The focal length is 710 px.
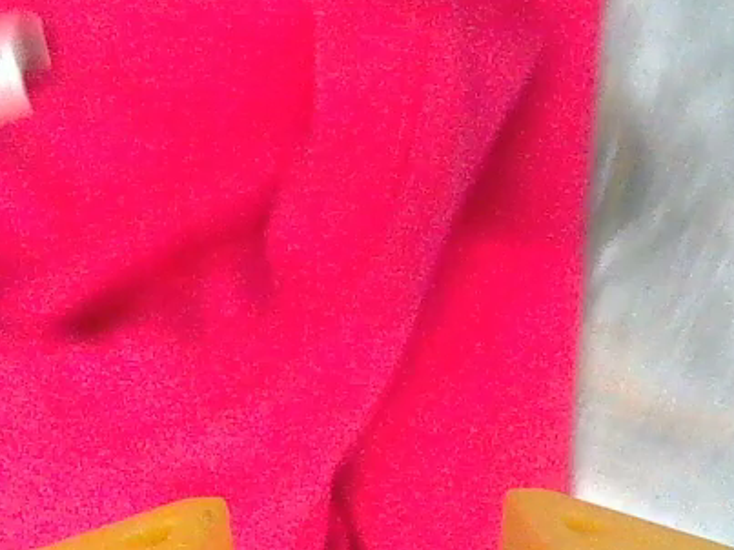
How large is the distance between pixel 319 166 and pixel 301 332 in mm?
38

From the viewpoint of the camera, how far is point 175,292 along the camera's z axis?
0.172m

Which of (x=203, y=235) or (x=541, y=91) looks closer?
(x=541, y=91)

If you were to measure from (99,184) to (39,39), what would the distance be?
0.040 m

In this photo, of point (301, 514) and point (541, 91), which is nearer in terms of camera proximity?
point (541, 91)

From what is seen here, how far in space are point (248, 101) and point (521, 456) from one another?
10.3 centimetres

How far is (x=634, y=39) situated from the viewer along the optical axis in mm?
144

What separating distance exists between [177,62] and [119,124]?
0.071ft

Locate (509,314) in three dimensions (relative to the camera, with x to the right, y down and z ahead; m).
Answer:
(0.031, 0.008, 0.155)

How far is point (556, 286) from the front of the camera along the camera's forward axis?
6.01 inches

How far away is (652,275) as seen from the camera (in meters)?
0.150

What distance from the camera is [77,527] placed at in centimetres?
17.8

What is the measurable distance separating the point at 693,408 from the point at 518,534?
0.084m

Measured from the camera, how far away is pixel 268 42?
162 mm

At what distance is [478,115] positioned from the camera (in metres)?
0.147

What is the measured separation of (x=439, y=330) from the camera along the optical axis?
0.161 m

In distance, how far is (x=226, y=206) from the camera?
0.546 feet

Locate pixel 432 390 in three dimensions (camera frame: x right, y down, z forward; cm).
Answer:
(1.5, 2.6, 16.3)

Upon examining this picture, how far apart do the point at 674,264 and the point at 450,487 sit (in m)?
0.070

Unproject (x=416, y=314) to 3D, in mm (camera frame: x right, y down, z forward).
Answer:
(11, 9, 160)
